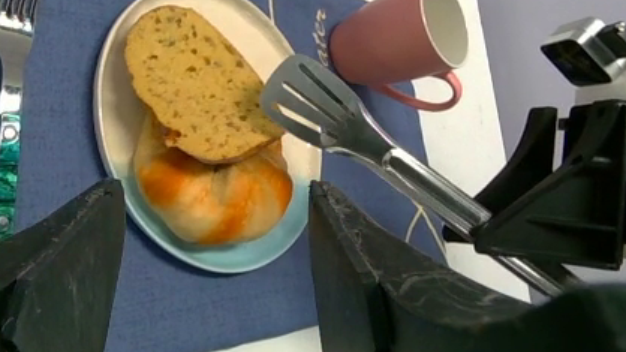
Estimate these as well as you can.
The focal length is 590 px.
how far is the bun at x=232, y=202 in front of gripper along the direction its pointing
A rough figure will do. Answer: ~11cm
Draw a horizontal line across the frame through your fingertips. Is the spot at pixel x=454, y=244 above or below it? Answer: Below
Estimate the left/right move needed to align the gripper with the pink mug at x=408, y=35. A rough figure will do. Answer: Right by 14cm
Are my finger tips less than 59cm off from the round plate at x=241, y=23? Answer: Yes
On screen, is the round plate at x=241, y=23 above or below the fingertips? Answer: Above
